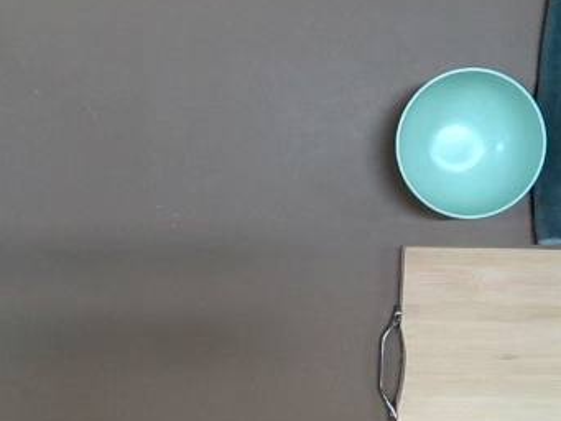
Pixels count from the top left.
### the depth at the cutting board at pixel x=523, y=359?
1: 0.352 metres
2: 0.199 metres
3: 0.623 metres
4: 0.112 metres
3

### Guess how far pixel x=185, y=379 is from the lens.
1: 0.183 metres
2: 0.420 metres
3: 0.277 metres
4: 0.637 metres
4

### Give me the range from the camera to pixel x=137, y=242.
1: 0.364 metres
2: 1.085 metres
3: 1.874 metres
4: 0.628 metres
4

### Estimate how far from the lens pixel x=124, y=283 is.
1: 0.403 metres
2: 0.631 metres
2

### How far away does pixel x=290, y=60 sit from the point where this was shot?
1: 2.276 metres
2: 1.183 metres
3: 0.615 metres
3

